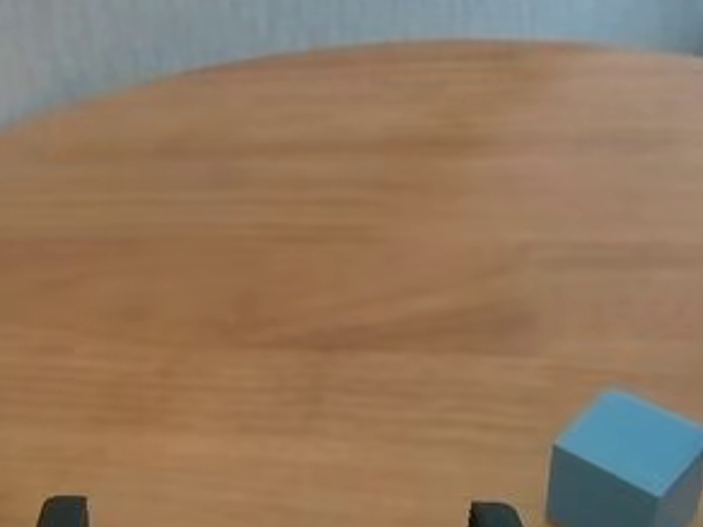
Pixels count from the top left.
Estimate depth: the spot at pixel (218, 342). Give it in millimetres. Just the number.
354

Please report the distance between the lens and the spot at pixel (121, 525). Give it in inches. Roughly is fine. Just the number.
11

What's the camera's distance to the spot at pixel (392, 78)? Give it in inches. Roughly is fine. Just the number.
22

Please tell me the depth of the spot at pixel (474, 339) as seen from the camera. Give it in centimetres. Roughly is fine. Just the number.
35

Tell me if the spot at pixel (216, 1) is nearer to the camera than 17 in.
no

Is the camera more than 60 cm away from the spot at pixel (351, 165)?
no

